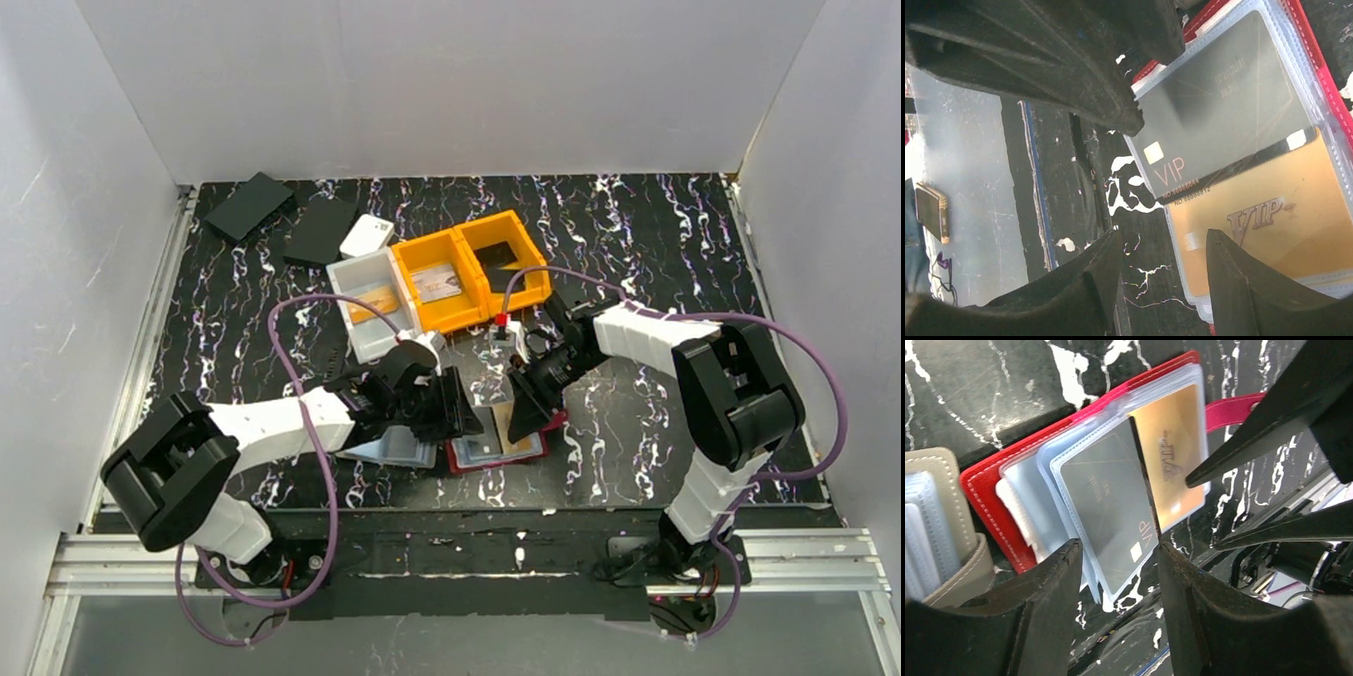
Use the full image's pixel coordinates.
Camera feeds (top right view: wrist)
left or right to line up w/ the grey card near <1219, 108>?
right
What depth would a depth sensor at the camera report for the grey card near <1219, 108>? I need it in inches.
~6.6 inches
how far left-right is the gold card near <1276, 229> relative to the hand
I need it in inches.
right by 1.9 inches
